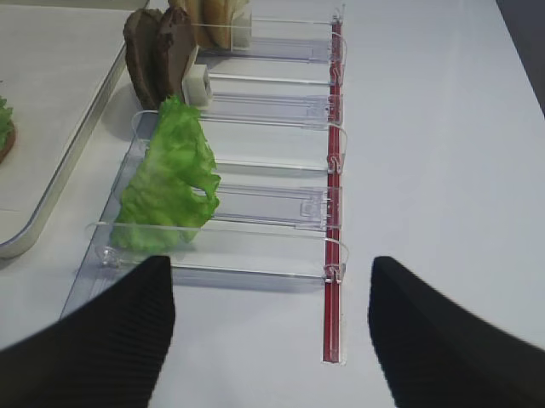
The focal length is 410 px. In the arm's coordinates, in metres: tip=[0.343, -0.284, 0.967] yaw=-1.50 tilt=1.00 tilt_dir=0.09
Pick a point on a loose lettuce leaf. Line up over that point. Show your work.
Loose lettuce leaf: at (171, 182)
Where the gripper would land: (278, 387)
Error right in the picture ≈ -0.073 m
Error up in the picture ≈ 0.119 m
Picture right, in the arm's axes = (cos(yaw), sin(yaw)) = (cos(-1.50), sin(-1.50)) = (0.071, -0.997)
Picture up, in the arm's axes = (-sin(yaw), cos(yaw)) = (0.997, 0.071)
Move = error right · picture right + error up · picture up = -0.073 · (0.071, -0.997) + 0.119 · (0.997, 0.071) = (0.113, 0.081) m
Goal = tip + move = (0.343, -0.284) + (0.113, 0.081) = (0.456, -0.203) m
Distance to move = √(0.113² + 0.081²) = 0.139 m
Lined up before moving (within 0.02 m)? 0.139 ≥ 0.02, so no
